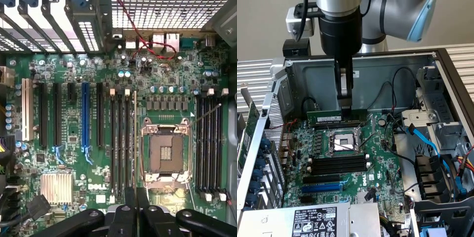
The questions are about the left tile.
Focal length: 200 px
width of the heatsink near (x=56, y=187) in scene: 46mm
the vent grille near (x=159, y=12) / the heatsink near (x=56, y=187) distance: 261mm
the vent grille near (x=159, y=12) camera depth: 205mm
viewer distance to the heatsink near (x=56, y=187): 278mm
